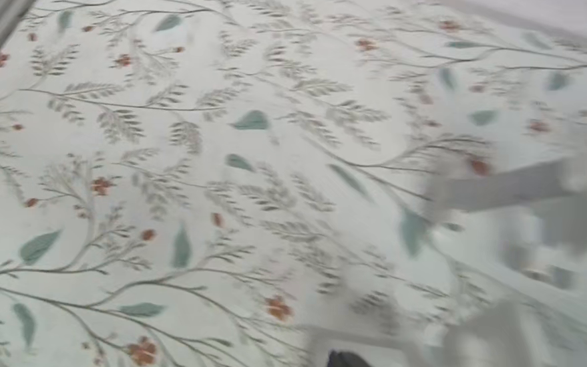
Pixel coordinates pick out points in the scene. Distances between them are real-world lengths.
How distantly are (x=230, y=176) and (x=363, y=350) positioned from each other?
128 mm

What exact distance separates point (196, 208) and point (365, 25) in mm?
251

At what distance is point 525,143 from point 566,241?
13.3cm

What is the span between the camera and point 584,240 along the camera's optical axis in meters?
0.325

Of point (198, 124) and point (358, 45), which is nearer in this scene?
point (198, 124)

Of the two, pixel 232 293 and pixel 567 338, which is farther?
pixel 567 338

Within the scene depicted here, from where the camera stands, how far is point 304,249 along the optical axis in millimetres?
337

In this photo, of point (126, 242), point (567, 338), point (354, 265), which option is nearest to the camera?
point (126, 242)

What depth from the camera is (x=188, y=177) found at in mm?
328

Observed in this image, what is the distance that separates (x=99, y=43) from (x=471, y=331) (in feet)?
1.008

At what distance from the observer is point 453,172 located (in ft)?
1.356

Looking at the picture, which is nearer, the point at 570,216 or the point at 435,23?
the point at 570,216

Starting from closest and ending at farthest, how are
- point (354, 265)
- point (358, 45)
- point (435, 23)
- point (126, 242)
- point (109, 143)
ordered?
point (126, 242), point (109, 143), point (354, 265), point (358, 45), point (435, 23)

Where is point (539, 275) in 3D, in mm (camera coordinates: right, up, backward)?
(135, -48, -355)

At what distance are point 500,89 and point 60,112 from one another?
14.94 inches

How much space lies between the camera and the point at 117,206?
298mm

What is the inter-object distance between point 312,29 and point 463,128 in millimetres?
143

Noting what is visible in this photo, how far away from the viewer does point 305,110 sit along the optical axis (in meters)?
0.393

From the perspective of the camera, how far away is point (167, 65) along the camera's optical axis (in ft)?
1.204

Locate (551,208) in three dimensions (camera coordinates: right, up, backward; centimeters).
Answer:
(13.9, -0.9, -34.1)

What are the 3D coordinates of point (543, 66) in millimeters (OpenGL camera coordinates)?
(208, 104, -507)

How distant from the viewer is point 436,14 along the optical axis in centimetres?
50.3

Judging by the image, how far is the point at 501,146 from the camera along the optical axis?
44.1 centimetres
